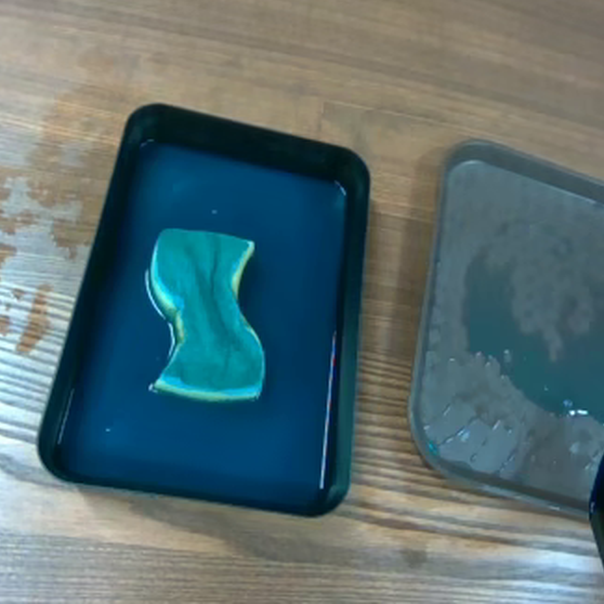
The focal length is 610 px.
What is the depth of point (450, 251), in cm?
49.8
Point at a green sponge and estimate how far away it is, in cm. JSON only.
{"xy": [214, 368], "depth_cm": 38.1}
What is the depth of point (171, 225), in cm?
44.9
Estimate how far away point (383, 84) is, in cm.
55.7
